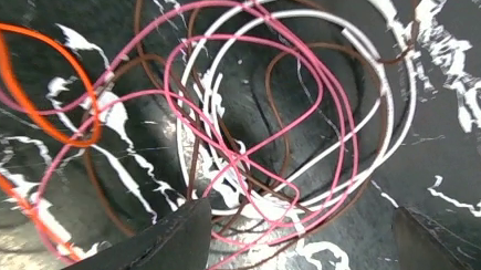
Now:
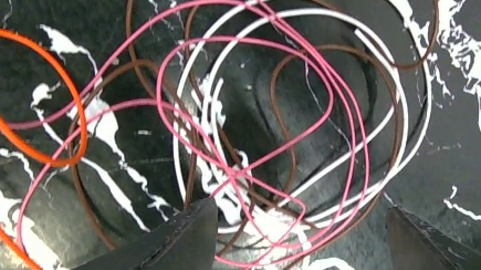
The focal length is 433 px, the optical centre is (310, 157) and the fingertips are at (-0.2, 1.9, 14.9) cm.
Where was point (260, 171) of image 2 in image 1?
[257, 158]
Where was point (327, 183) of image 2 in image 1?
[319, 170]
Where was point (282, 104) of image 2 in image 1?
[277, 97]
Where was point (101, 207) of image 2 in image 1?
[111, 190]
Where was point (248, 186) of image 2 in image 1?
[246, 172]
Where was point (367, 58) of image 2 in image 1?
[354, 55]
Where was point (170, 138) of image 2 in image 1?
[174, 128]
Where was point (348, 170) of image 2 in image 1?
[338, 159]
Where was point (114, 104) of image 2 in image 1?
[123, 95]
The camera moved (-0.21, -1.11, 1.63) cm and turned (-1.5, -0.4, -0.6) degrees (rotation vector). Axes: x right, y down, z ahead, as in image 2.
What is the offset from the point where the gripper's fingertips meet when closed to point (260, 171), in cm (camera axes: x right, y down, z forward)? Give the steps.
Match in image 1: (257, 158)
Lens distortion: small
Without the rotation = (257, 158) rotated by (1.5, 0.4, 0.6) degrees = (260, 146)
Shift in y = 146 − 171 = -25 px
Pixels from centre = 146 − 157 = -11 px
Depth = (focal length × move down − pixels from centre × move ahead) / shift = (433 × (-1.11) − (-11) × 1.63) / (-25) = (-480.63 − (-17.93)) / (-25) = -462.7 / (-25) = 18.5 cm
Right of the camera = (x − centre x) × depth / focal length = (260 − 310) × 18.5 / 433 = -2.1 cm
Down from the camera = (y − centre y) × depth / focal length = (171 − 157) × 18.5 / 433 = 0.6 cm
Offset = (right, down, depth) − fingertips = (-2.1, 0.6, 18.5) − (-0.2, 1.9, 14.9) = (-1.9, -1.3, 3.6) cm
Is that point where the fingertips would close? no
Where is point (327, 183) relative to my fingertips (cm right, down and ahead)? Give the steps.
Match in image 1: (319, 170)
Lens distortion: small
Without the rotation = (319, 170) rotated by (1.5, 0.4, 0.6) degrees = (322, 159)
Shift in y = 159 − 183 = -24 px
Pixels from centre = 159 − 157 = 2 px
Depth = (focal length × move down − pixels from centre × move ahead) / shift = (433 × (-1.11) − 2 × 1.63) / (-24) = (-480.63 − 3.26) / (-24) = -483.89 / (-24) = 20.2 cm
Right of the camera = (x − centre x) × depth / focal length = (327 − 310) × 20.2 / 433 = 0.8 cm
Down from the camera = (y − centre y) × depth / focal length = (183 − 157) × 20.2 / 433 = 1.2 cm
Offset = (right, down, depth) − fingertips = (0.8, 1.2, 20.2) − (-0.2, 1.9, 14.9) = (1.0, -0.7, 5.3) cm
Is that point where the fingertips would close? no
